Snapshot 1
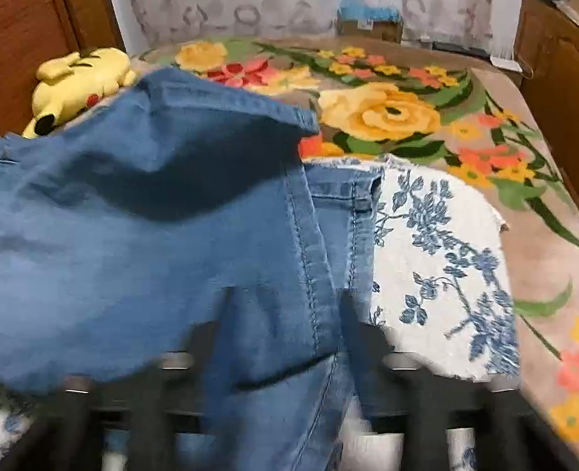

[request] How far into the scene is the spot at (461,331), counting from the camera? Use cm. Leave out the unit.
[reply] 17.3
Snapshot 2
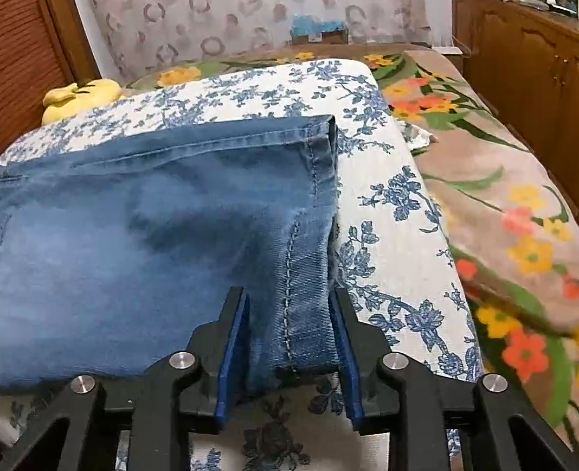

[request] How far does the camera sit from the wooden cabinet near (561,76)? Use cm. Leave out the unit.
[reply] 85.1
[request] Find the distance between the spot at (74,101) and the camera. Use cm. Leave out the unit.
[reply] 99.1
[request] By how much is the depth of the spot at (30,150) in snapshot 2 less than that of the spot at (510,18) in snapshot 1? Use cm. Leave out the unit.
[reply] 80.2
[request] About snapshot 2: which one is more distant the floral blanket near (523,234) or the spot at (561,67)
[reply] spot at (561,67)
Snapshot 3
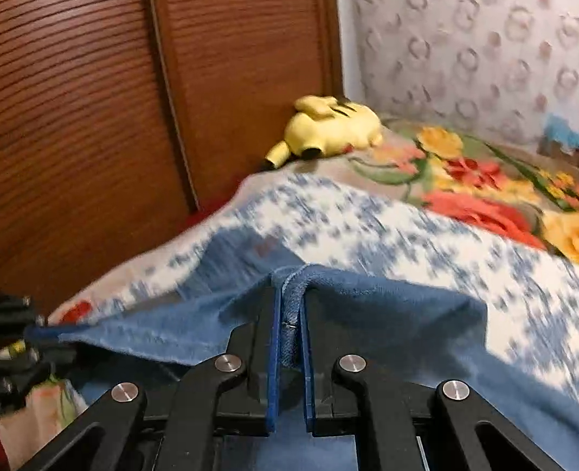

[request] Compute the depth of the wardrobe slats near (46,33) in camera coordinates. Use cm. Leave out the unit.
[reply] 48.1
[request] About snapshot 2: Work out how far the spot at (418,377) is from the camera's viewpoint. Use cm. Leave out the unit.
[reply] 7.2
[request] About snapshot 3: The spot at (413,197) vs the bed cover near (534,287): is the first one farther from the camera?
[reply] Yes
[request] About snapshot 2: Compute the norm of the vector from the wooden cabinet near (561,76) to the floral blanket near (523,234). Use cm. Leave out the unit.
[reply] 95.2
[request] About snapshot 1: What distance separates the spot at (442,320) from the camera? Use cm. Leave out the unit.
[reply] 17.8
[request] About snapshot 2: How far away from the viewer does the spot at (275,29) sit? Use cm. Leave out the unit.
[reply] 180.8
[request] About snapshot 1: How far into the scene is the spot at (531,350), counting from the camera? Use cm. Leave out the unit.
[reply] 38.2
